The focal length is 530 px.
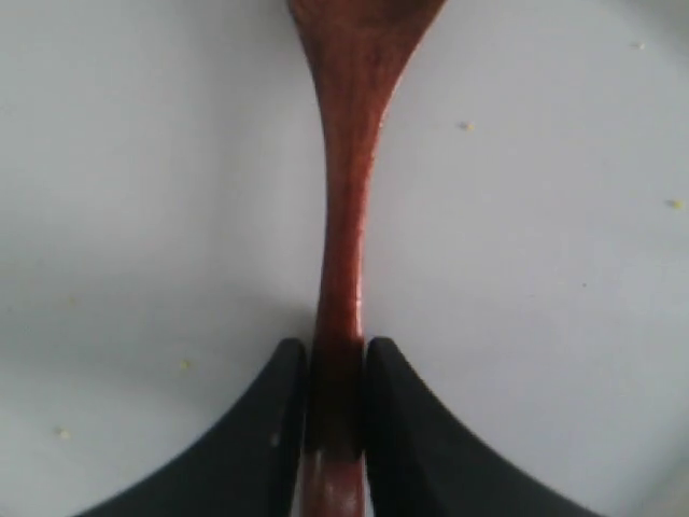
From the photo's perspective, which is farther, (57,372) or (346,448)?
(57,372)

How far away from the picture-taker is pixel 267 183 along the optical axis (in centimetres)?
12.3

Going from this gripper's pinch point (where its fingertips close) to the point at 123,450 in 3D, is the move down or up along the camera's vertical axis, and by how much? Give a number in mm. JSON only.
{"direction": "down", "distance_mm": 21}

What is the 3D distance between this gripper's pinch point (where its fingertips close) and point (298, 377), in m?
0.023

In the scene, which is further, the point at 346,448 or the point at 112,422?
the point at 112,422

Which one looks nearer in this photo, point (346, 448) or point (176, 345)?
point (346, 448)

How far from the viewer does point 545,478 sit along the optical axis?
131 millimetres

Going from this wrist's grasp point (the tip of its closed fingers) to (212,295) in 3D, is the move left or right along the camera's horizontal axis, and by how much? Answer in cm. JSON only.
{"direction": "left", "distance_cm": 3.0}

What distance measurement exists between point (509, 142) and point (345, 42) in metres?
0.045

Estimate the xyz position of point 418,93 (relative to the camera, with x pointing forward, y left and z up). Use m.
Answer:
(0.120, -0.017, 0.032)

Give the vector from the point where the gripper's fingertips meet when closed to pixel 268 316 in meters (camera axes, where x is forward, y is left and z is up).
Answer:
(0.007, 0.017, 0.013)

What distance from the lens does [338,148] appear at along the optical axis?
105 millimetres

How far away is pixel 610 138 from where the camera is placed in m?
0.121

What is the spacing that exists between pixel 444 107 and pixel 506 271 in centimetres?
4.1

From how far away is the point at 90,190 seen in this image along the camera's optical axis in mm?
124

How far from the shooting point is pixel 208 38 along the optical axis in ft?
0.391

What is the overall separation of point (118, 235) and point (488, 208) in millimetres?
86

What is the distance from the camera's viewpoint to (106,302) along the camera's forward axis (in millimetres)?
127

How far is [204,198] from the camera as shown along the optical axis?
124 mm

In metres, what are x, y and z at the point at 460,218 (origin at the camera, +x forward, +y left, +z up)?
(0.124, -0.027, 0.004)

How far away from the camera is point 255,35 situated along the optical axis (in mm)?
119

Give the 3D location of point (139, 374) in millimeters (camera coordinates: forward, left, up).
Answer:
(129, 49, -33)

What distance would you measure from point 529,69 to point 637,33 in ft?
0.080

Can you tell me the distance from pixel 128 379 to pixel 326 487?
5.5 cm

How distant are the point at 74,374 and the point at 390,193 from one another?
87mm
